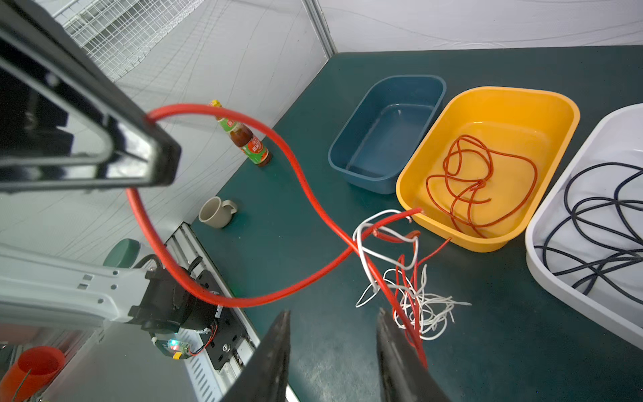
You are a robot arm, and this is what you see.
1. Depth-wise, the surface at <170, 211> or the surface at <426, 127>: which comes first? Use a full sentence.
Checking the surface at <170, 211> against the surface at <426, 127>, the one with less depth is the surface at <426, 127>.
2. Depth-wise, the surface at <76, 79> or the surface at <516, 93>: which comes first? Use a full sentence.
Checking the surface at <76, 79> against the surface at <516, 93>, the one with less depth is the surface at <76, 79>.
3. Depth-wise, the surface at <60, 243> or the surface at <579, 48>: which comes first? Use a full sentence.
Checking the surface at <60, 243> against the surface at <579, 48>, the one with less depth is the surface at <579, 48>.
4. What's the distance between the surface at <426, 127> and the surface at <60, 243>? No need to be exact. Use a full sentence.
Measured point to point, the surface at <426, 127> and the surface at <60, 243> are 80 cm apart.
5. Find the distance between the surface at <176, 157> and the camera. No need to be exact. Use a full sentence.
The z-distance from the camera to the surface at <176, 157> is 9 cm.
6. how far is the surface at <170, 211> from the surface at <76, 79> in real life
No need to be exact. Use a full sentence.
The Euclidean distance from the surface at <76, 79> to the surface at <170, 211> measures 66 cm.
